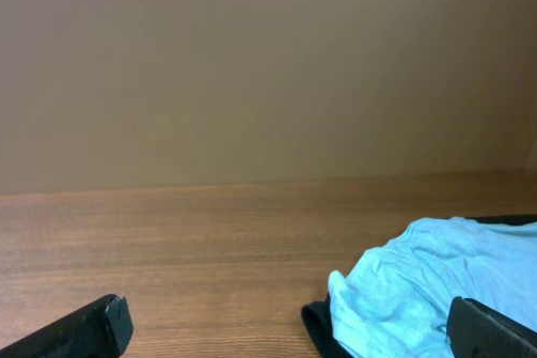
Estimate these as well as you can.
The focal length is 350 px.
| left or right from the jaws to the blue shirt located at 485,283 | right |
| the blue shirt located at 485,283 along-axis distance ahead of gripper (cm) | 22 |
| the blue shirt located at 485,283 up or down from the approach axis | down |
